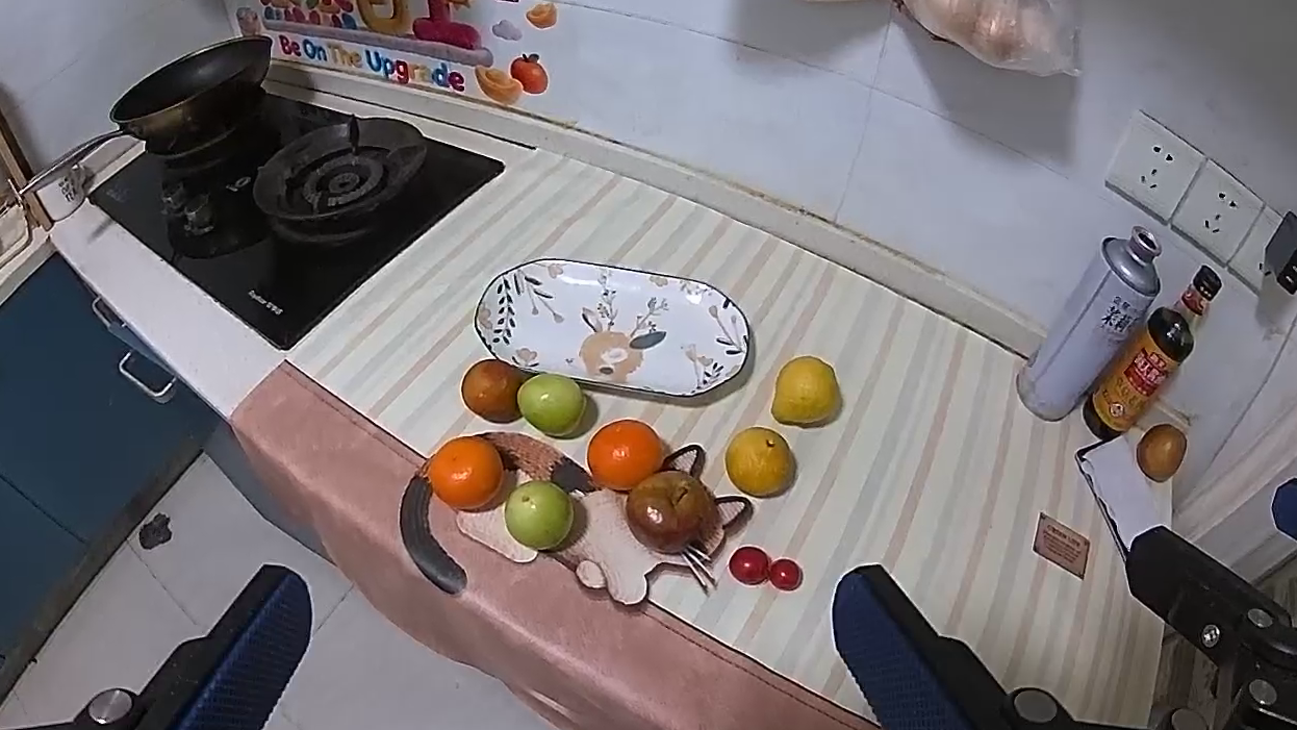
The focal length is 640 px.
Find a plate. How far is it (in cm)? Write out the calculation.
Pixel: (584, 321)
Opposite edges: (478, 304), (747, 348)
Size in the image = sqrt((747 - 478)**2 + (348 - 304)**2) = 273 px
Real size ~ 27.2 cm
Distance = focal length * real size / size in the image = 640 * 27.2 / 273 = 63.8 cm
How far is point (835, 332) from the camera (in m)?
0.637
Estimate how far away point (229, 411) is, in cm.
59.9
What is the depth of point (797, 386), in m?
0.542
